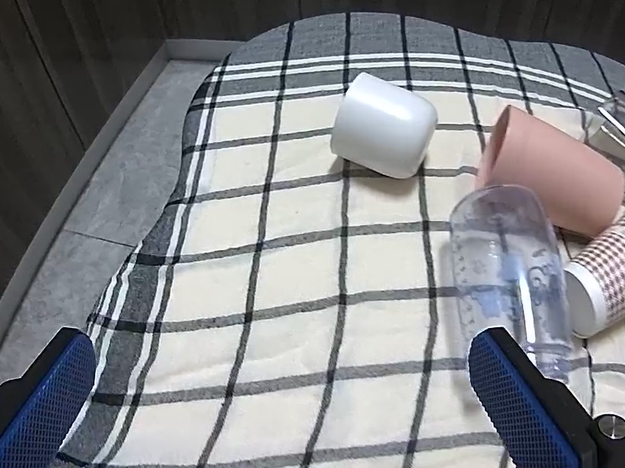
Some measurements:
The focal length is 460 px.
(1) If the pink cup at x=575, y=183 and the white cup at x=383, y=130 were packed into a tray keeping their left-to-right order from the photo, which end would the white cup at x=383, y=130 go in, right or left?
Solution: left
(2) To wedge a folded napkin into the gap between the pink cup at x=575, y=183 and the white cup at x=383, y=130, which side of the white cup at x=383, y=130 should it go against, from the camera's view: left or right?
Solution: right
